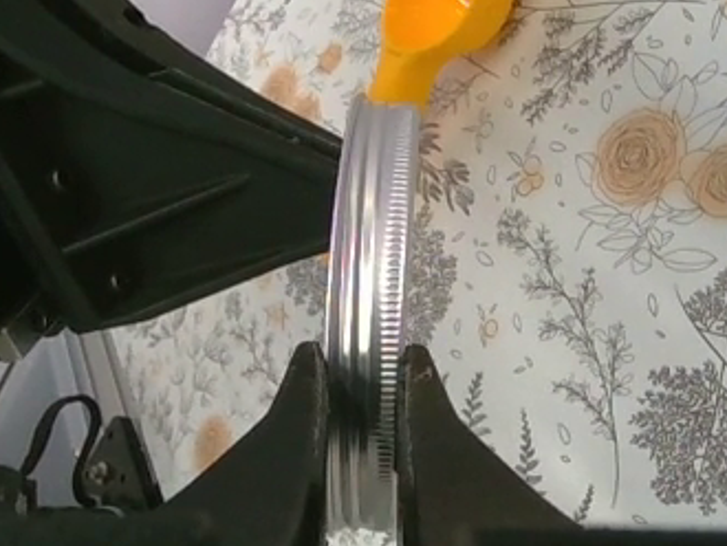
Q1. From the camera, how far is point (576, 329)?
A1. About 33.5 centimeters from the camera.

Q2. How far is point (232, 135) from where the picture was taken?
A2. That's 19.8 centimeters.

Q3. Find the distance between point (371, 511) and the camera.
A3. 13.8 centimeters, roughly.

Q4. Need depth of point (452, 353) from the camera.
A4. Its depth is about 38.1 centimeters.

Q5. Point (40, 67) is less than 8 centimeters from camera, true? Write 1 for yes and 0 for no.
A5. 0

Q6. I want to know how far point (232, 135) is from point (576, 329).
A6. Looks like 18.4 centimeters.

